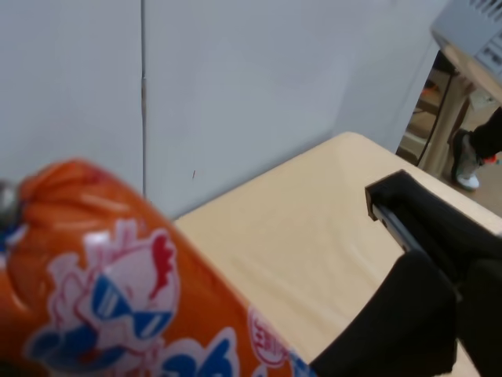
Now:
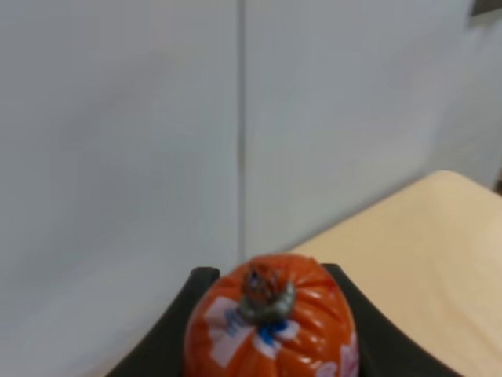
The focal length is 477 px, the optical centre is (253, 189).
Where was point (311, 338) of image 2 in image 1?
moved
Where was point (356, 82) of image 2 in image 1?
[265, 35]
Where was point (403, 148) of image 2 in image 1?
[312, 109]
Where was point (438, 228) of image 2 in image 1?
[342, 187]
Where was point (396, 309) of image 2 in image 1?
[300, 262]
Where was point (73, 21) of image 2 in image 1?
out of view
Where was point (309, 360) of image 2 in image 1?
moved
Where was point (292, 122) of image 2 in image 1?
[199, 72]
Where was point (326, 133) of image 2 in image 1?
[235, 87]
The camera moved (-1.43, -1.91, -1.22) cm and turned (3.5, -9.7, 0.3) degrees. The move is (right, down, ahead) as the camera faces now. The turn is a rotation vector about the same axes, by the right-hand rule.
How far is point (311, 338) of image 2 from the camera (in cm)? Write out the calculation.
In image 1: it moved, so can't triangulate
Depth ≈ 8.5 cm
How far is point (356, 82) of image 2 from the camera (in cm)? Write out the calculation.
In image 1: (265, 35)
Lens distortion: small
With the camera's turn undone = (265, 35) rotated by (-3.5, 9.7, -0.3) degrees = (345, 64)
Parallax in y = 64 - 82 = -18 px
Pixels from centre = 64 - 189 = -125 px
Depth = (focal length × move down - pixels from centre × move ahead) / parallax = (477 × (-1.91) - (-125) × (-1.22)) / (-18) = (-911.07 - 152.5) / (-18) = -1063.57 / (-18) = 59.1 cm
